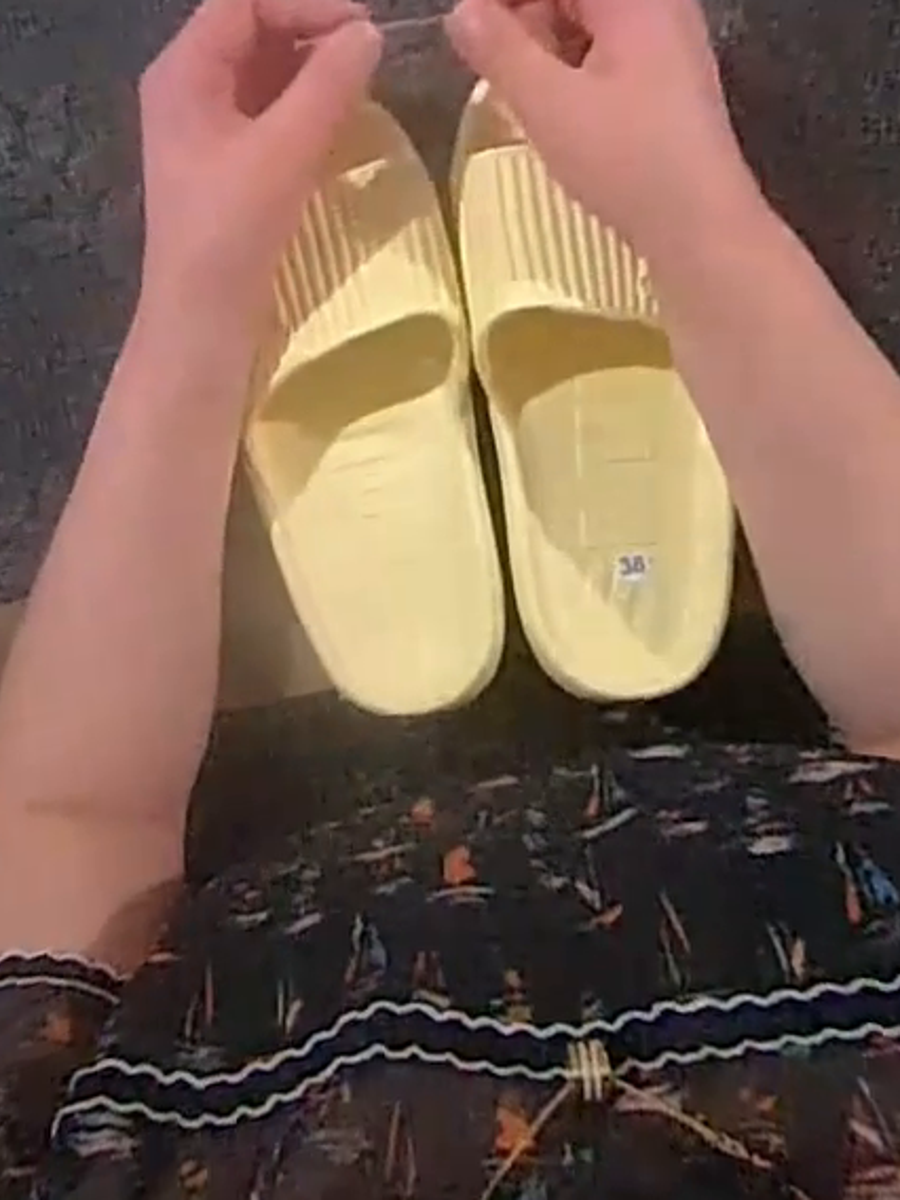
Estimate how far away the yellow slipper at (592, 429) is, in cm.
46.6
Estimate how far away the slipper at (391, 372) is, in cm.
48.4
